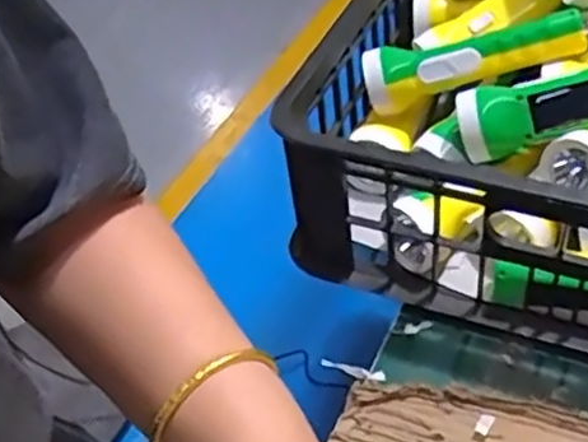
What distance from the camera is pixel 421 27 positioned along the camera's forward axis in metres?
0.668

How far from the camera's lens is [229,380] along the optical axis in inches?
12.45

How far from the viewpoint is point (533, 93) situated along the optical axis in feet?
1.738

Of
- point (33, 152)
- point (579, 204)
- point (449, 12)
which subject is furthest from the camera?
point (449, 12)

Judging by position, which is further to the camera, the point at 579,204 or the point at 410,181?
the point at 410,181

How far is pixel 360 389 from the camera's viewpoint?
500 mm

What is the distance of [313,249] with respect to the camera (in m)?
0.561

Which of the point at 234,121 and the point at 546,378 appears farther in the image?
the point at 234,121

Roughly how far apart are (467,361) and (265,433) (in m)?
0.255

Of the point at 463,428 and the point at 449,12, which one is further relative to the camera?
the point at 449,12

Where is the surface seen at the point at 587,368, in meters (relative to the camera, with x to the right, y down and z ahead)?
(0.193, 0.097, 0.503)

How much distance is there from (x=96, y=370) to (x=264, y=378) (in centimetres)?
7.3

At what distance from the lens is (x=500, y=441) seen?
46.7 cm

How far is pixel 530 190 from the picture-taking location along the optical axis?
43.6cm

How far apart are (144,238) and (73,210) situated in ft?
0.109

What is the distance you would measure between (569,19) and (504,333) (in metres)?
0.232

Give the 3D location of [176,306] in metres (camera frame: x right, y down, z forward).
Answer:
(-0.049, 0.036, 0.335)

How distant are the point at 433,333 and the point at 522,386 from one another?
0.069 m

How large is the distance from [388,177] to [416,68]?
0.425 feet

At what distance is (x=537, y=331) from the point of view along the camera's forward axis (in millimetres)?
517

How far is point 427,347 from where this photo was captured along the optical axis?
0.532 metres

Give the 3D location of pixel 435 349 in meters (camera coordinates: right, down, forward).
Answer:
(0.097, 0.088, 0.530)

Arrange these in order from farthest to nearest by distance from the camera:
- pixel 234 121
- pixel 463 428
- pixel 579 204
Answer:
pixel 234 121, pixel 463 428, pixel 579 204
